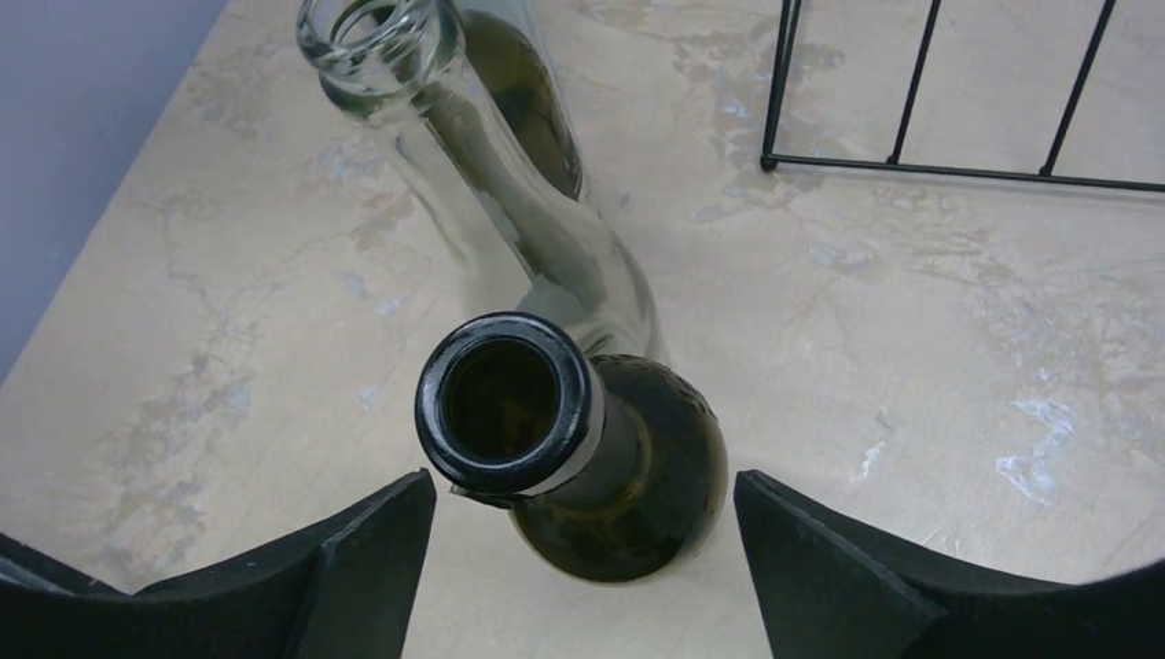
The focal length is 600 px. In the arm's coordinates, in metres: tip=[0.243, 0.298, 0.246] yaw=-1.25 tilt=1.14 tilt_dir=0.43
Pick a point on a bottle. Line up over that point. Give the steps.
Bottle: at (576, 440)
Where the gripper would land: (583, 483)
Gap right in the picture ≈ 0.013 m
Gap up in the picture ≈ -0.002 m
Picture right, in the arm's axes = (cos(yaw), sin(yaw)) = (cos(-1.25), sin(-1.25)) = (0.315, -0.949)
Picture up, in the arm's axes = (-sin(yaw), cos(yaw)) = (0.949, 0.315)
Move = gap right * picture right + gap up * picture up = 0.013 * (0.315, -0.949) + (-0.002) * (0.949, 0.315) = (0.002, -0.013) m
Target = tip + move = (0.243, 0.298) + (0.002, -0.013) = (0.245, 0.285) m
Length of the move = sqrt(0.002^2 + (-0.013)^2) = 0.013 m
Already lined up (within 0.02 m)? 0.013 < 0.02, so yes
